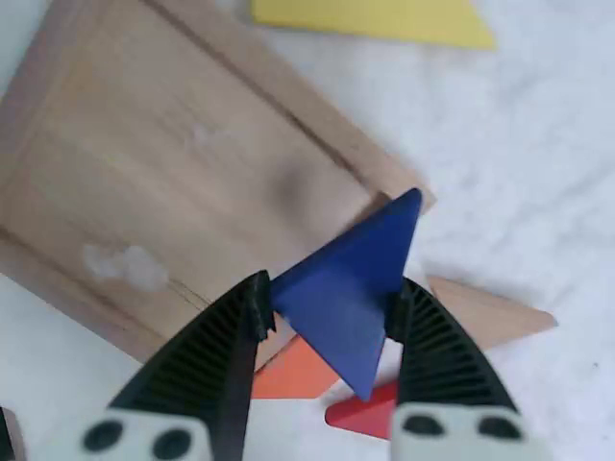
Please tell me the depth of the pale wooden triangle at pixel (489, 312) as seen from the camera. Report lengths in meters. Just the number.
0.17

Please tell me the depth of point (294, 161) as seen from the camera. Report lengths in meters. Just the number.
0.15

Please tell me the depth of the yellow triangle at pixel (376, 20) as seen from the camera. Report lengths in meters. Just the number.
0.14

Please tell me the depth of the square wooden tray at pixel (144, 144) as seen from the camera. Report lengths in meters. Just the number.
0.15

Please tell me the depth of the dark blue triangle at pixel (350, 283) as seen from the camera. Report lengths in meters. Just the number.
0.12

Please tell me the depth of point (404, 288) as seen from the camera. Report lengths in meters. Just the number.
0.12

